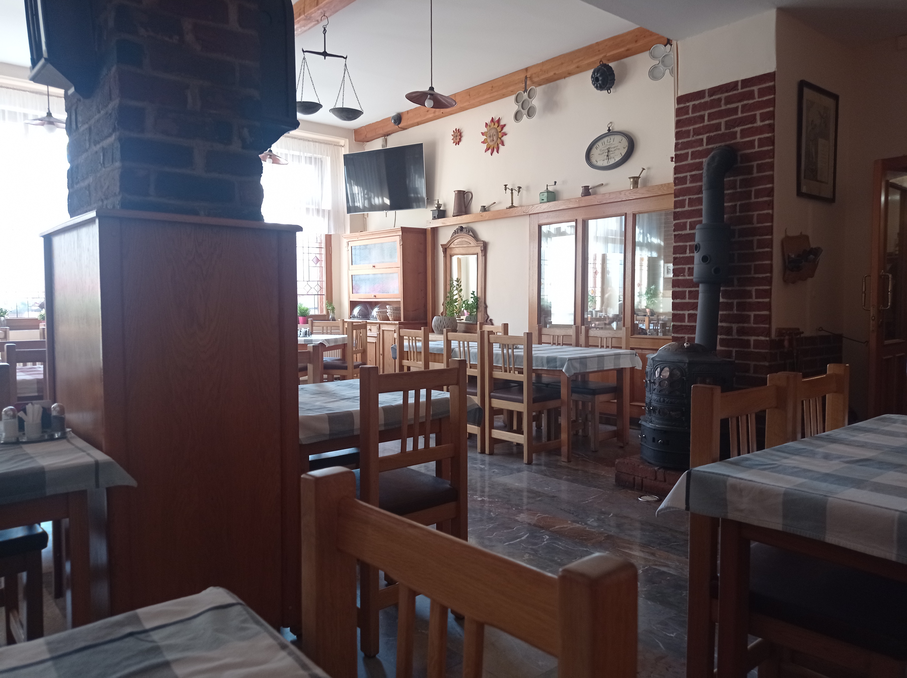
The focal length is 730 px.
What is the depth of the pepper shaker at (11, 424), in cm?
200.7
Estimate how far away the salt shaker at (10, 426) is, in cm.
200.7
